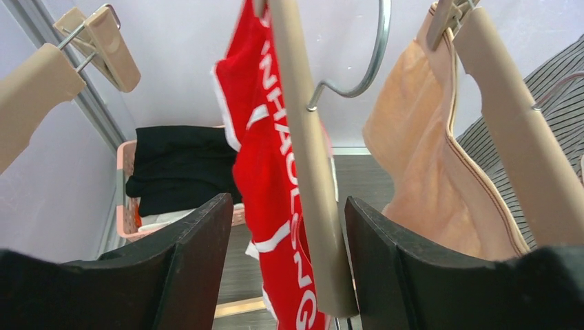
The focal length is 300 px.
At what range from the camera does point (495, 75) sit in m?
0.180

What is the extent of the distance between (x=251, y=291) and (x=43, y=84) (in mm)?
483

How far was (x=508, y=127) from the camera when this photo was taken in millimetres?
170

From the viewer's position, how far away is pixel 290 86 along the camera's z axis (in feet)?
0.519

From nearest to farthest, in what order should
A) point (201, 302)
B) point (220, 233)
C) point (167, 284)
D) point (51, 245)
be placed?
point (167, 284) < point (201, 302) < point (220, 233) < point (51, 245)

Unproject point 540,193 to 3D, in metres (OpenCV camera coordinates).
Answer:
(0.129, 0.014, 0.152)

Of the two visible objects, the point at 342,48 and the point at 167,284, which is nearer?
the point at 167,284

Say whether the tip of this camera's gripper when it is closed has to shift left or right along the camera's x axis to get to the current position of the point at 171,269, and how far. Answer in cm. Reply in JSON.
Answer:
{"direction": "left", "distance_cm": 2.7}

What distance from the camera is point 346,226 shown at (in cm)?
13.9

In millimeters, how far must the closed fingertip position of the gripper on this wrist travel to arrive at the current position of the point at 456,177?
133

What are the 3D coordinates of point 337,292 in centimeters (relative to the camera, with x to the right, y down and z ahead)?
(2.0, 5.5, 13.0)

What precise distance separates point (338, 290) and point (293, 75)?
10.8 cm

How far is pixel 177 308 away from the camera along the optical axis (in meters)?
0.077

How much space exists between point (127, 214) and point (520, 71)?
0.814m

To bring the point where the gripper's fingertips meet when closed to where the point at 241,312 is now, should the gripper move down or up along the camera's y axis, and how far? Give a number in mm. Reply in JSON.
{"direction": "down", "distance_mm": 239}

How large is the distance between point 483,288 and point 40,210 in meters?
0.576

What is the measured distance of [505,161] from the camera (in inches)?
6.76

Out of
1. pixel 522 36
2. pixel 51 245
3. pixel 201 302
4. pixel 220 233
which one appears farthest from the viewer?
pixel 522 36

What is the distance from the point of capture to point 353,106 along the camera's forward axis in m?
0.646

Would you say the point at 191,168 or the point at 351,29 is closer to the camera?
the point at 351,29

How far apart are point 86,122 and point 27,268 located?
648 mm

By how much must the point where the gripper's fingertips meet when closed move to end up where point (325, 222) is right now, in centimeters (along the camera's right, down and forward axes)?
(1.8, 0.8, -0.9)

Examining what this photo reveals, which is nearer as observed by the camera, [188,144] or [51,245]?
[51,245]

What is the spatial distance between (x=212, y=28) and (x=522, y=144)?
1.511 feet

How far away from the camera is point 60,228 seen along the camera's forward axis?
19.25 inches

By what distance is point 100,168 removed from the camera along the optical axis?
0.612 meters

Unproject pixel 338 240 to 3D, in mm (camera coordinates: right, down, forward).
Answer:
(22, 35, 139)
